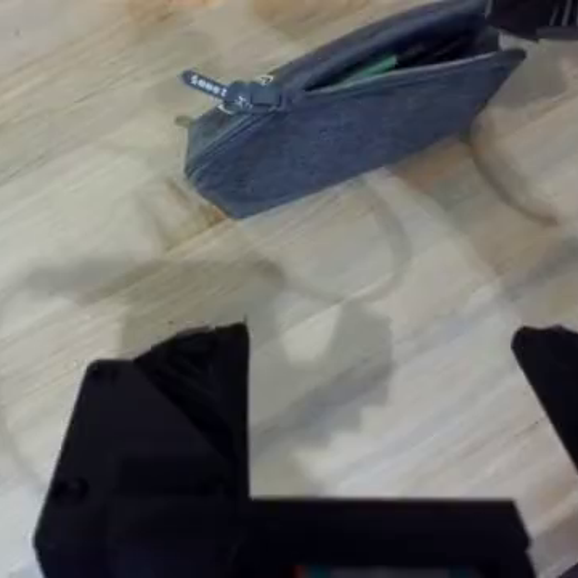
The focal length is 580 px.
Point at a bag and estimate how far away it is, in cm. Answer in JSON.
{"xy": [390, 89], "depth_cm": 34.8}
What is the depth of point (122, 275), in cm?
40.2
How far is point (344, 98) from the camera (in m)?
0.336
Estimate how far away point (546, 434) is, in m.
0.447
